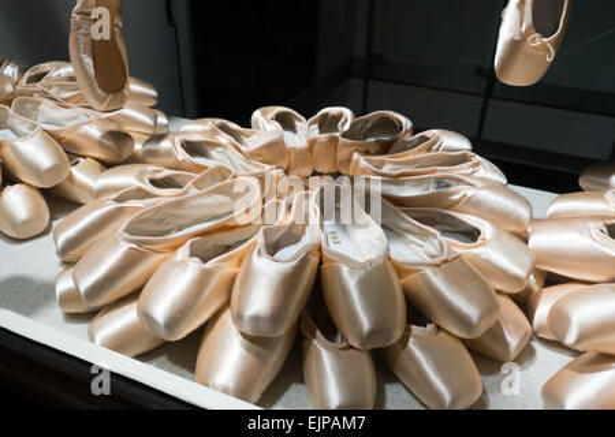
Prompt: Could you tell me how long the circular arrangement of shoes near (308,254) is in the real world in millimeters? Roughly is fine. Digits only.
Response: 506

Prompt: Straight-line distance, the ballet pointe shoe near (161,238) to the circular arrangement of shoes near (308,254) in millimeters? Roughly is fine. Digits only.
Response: 159

